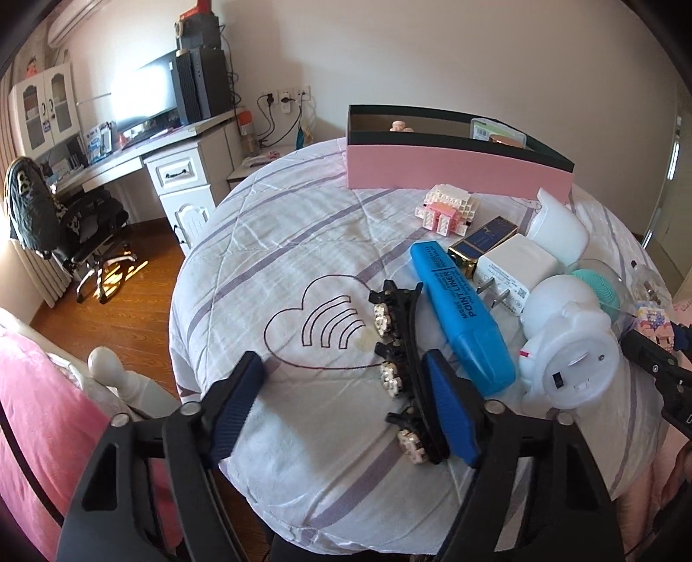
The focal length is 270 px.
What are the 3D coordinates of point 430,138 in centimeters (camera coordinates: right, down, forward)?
(8.6, -13.9, 21.6)

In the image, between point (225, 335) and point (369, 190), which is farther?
point (369, 190)

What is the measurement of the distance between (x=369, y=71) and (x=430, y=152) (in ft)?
4.117

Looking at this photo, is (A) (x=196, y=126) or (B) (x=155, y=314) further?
(B) (x=155, y=314)

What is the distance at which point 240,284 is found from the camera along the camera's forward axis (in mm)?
157

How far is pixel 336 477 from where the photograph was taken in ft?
0.270

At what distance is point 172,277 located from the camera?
1.278 m

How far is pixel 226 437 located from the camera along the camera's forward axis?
0.070 meters

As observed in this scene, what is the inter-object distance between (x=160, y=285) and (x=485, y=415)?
157.4cm

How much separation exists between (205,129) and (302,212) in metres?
0.989

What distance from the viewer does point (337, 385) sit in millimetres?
109

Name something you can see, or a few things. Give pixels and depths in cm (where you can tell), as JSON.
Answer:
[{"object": "white toy lamp", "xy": [566, 346]}, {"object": "blue marker", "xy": [460, 316], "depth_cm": 11.6}, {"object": "bed", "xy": [302, 242], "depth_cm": 18.3}, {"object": "black hair clip", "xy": [400, 372], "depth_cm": 10.7}]

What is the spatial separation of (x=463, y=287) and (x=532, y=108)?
176.5cm

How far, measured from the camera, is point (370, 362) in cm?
11.6

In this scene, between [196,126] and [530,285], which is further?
[196,126]

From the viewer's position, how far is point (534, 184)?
230 mm

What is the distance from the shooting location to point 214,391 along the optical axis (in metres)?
0.080

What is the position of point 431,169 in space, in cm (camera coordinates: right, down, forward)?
(9.1, -11.5, 23.6)
